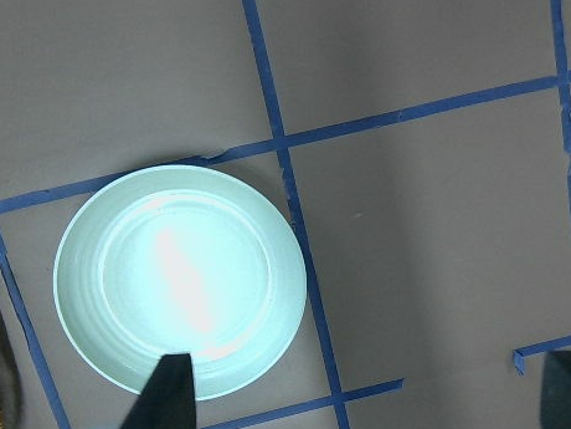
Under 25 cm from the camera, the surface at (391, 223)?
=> no
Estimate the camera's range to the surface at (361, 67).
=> Roughly 46 cm.
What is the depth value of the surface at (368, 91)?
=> 46 cm, roughly.
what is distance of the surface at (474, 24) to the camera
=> Roughly 45 cm.
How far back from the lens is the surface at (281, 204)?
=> 48 cm from the camera.
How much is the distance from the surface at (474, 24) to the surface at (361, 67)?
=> Around 10 cm, point to point.
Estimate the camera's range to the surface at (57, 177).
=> About 47 cm from the camera.
